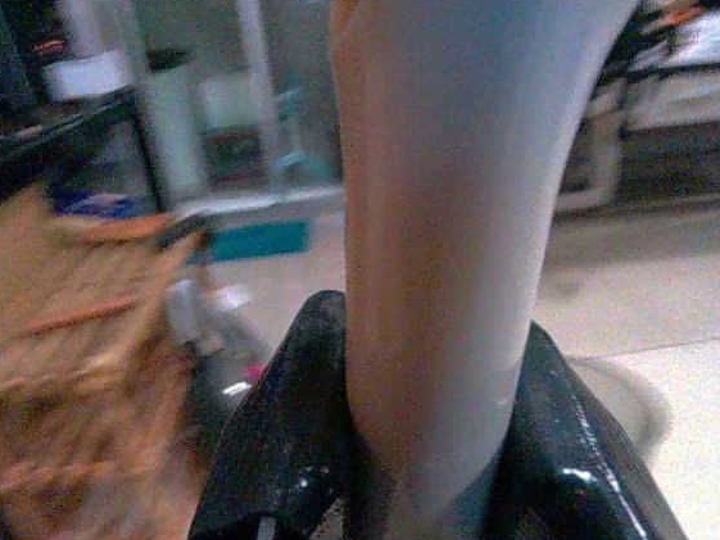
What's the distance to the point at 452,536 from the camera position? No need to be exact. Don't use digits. Sixty-four millimetres.
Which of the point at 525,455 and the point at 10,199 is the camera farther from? The point at 10,199.
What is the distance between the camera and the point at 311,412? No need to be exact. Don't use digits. Fifty-eight millimetres.
